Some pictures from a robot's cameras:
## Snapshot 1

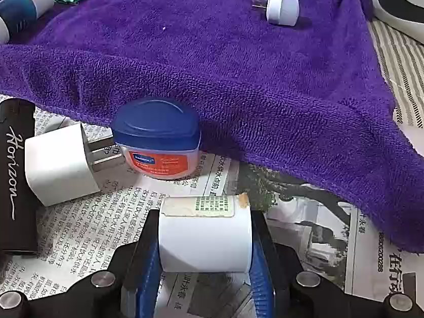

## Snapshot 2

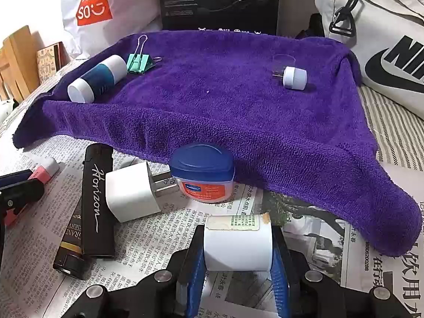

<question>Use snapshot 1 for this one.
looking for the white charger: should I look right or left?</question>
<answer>left</answer>
